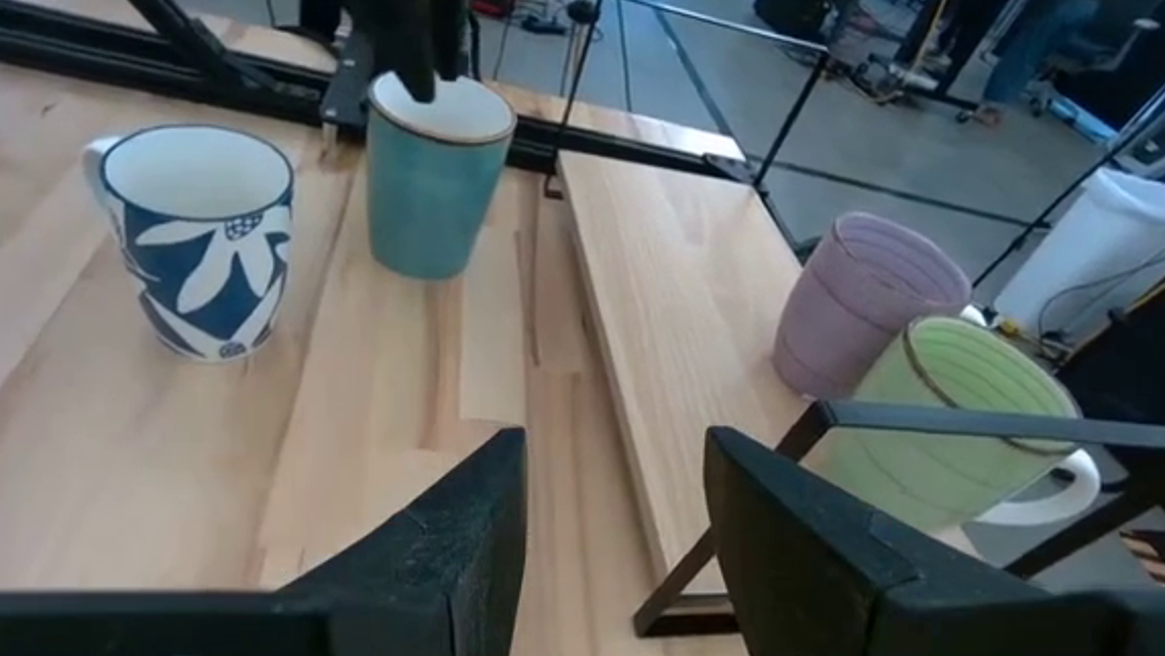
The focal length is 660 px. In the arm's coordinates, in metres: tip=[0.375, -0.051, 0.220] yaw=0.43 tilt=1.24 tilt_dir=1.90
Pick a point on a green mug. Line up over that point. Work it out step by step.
Green mug: pixel (939, 479)
Spot straight below the gripper: below the image
Offset right in the image ~ 0.204 m
Offset up in the image ~ 0.120 m
Image right, in the arm's axes = (cos(yaw), sin(yaw)) = (cos(0.43), sin(0.43)) = (0.909, 0.417)
Image up, in the arm's axes = (-sin(yaw), cos(yaw)) = (-0.417, 0.909)
Move = offset right * image right + offset up * image up = 0.204 * (0.909, 0.417) + 0.120 * (-0.417, 0.909) = (0.135, 0.194) m
Target = tip + move = (0.375, -0.051) + (0.135, 0.194) = (0.510, 0.143) m
Length of the move = sqrt(0.135**2 + 0.194**2) = 0.236 m
Lined up before moving (within 0.02 m)? 0.236 >= 0.02, so no
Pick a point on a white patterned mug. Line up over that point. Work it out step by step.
White patterned mug: pixel (192, 182)
Spot straight below the gripper: below the image
Offset right in the image ~ -0.180 m
Offset up in the image ~ 0.252 m
Image right, in the arm's axes = (cos(yaw), sin(yaw)) = (cos(0.43), sin(0.43)) = (0.909, 0.417)
Image up, in the arm's axes = (-sin(yaw), cos(yaw)) = (-0.417, 0.909)
Move = offset right * image right + offset up * image up = -0.180 * (0.909, 0.417) + 0.252 * (-0.417, 0.909) = (-0.269, 0.154) m
Target = tip + move = (0.375, -0.051) + (-0.269, 0.154) = (0.106, 0.103) m
Length of the move = sqrt((-0.269)**2 + 0.154**2) = 0.310 m
Lined up before moving (within 0.02 m)? 0.310 >= 0.02, so no
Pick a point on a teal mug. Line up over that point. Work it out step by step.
Teal mug: pixel (436, 141)
Spot straight below the gripper: below the image
Offset right in the image ~ -0.061 m
Offset up in the image ~ 0.300 m
Image right, in the arm's axes = (cos(yaw), sin(yaw)) = (cos(0.43), sin(0.43)) = (0.909, 0.417)
Image up, in the arm's axes = (-sin(yaw), cos(yaw)) = (-0.417, 0.909)
Move = offset right * image right + offset up * image up = -0.061 * (0.909, 0.417) + 0.300 * (-0.417, 0.909) = (-0.181, 0.247) m
Target = tip + move = (0.375, -0.051) + (-0.181, 0.247) = (0.194, 0.196) m
Length of the move = sqrt((-0.181)**2 + 0.247**2) = 0.306 m
Lined up before moving (within 0.02 m)? 0.306 >= 0.02, so no
